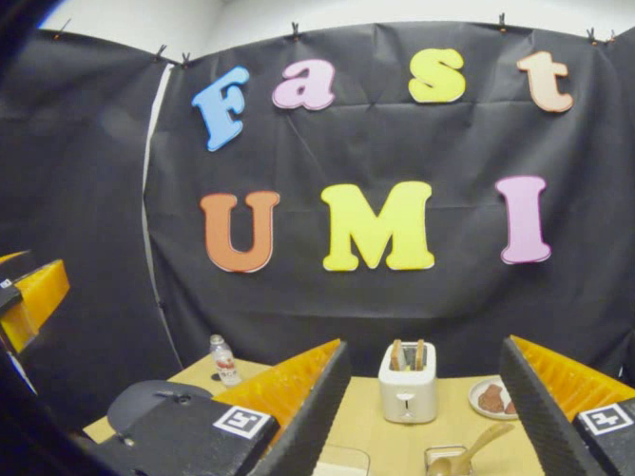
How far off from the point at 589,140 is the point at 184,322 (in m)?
1.712

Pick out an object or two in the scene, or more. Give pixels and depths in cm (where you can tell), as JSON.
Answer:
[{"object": "white toaster", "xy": [407, 387], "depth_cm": 56.3}, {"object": "small wire chopstick holder", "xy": [448, 472]}, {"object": "rice cooker", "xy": [134, 402]}]

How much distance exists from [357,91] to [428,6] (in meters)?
0.629

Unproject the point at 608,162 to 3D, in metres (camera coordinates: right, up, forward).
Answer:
(0.947, 0.293, 0.658)

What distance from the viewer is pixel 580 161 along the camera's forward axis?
0.709 metres

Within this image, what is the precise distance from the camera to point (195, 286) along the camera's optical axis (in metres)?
1.093

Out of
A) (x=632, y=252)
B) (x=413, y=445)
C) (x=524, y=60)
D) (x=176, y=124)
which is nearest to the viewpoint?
(x=413, y=445)

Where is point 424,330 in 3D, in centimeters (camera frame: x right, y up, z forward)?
(32.0, -33.7, 89.8)

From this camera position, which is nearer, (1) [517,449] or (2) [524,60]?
(1) [517,449]

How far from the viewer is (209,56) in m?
1.134

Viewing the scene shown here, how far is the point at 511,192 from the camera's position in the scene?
805 mm

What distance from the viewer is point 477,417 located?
0.541 m

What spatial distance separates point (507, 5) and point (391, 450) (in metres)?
1.830

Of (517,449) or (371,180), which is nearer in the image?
(517,449)

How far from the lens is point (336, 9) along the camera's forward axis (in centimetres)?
109.2

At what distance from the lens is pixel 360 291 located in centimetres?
97.7

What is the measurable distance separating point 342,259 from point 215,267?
483 mm

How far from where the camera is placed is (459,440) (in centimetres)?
47.8
